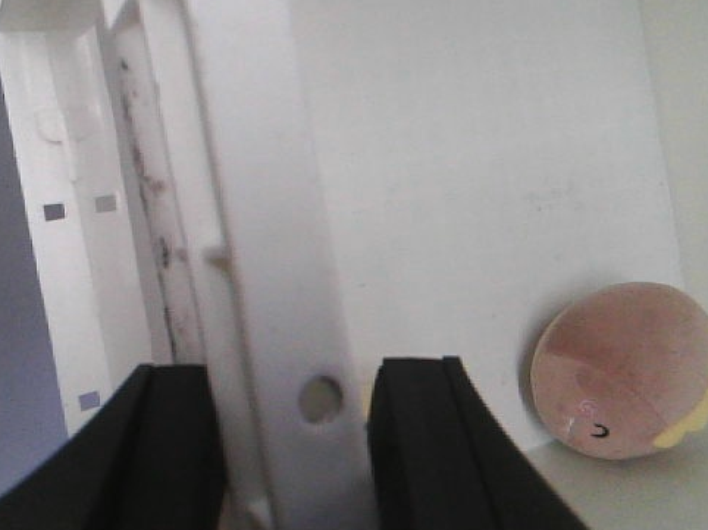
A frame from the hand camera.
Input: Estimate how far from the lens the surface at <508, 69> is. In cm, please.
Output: 39.9cm
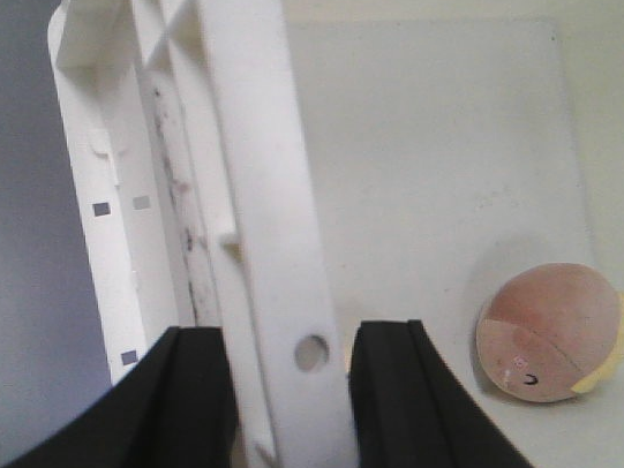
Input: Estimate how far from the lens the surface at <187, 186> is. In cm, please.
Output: 12.0cm
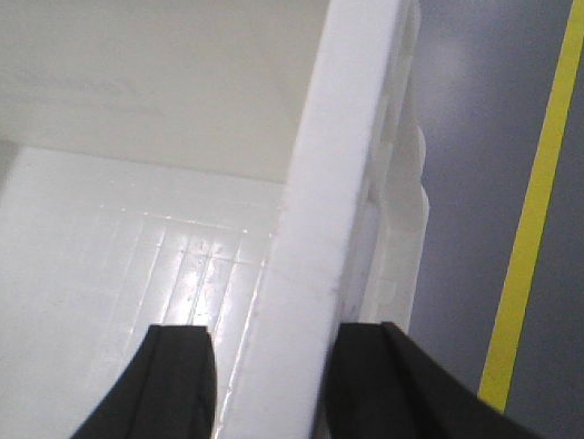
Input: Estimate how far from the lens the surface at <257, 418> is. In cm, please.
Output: 9.2cm
